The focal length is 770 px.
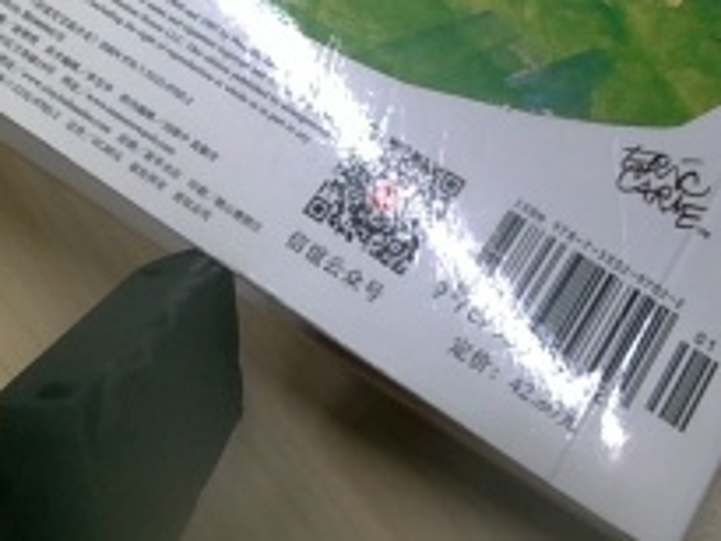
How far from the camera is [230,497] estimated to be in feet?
0.39

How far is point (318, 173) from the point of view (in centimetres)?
9.0

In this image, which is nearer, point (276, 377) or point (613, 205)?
point (613, 205)

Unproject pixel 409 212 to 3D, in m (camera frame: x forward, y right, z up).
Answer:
(0.087, 0.006, 0.007)

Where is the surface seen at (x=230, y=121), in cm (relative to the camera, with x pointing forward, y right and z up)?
(9.2, -1.5, 1.8)

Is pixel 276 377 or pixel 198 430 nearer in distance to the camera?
pixel 198 430

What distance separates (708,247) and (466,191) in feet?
0.09

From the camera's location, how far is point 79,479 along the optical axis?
0.06 metres

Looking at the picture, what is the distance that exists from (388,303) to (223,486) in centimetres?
5.1

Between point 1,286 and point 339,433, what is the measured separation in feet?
0.24

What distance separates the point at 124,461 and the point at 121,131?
42 mm

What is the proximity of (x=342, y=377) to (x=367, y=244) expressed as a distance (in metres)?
0.04

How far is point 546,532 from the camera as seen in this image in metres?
0.10

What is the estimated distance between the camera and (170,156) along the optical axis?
0.303ft

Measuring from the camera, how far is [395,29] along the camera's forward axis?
0.304 ft

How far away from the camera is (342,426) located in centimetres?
11.7

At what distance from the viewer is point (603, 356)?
8.1 centimetres

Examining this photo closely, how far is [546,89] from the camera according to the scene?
88 millimetres

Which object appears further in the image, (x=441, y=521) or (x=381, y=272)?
(x=441, y=521)

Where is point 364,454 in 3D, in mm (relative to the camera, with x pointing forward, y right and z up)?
(115, 1, -27)

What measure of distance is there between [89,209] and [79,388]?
91mm
